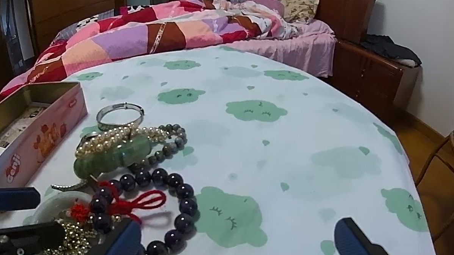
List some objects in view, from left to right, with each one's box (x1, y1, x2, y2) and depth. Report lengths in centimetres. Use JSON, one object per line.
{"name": "green stone bracelet", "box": [73, 135, 151, 179], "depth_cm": 17.2}
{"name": "silver bangle", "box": [96, 102, 144, 131], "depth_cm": 24.4}
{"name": "wooden nightstand", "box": [326, 40, 420, 125], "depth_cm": 116.1}

